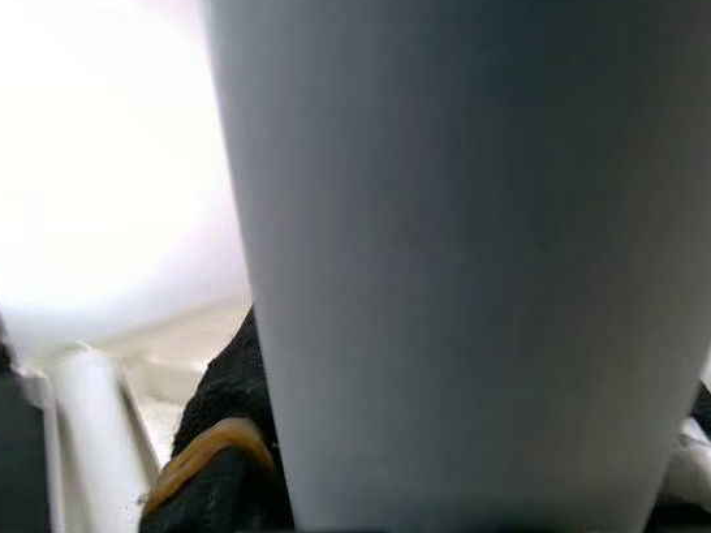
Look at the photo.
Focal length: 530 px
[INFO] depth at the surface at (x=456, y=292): 50 mm
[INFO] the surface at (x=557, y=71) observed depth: 40 mm
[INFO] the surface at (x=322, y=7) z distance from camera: 43 mm
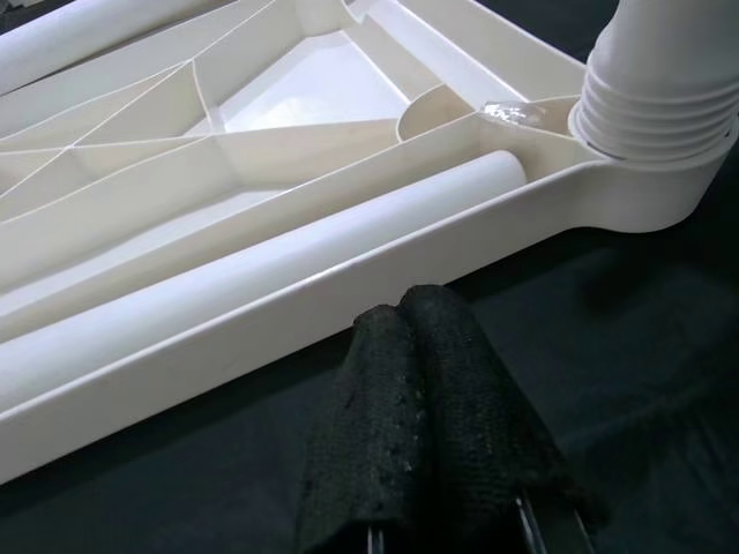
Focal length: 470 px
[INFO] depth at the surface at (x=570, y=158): 177 mm
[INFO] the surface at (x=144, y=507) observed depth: 159 mm
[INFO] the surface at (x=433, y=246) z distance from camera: 167 mm
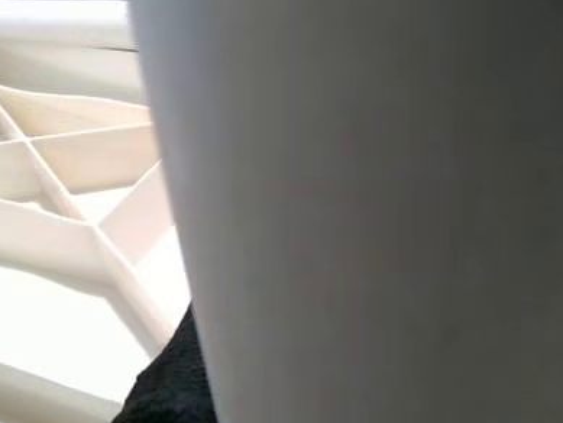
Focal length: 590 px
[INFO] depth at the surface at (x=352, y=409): 56 mm
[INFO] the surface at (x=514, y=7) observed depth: 39 mm
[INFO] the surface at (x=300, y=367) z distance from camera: 57 mm
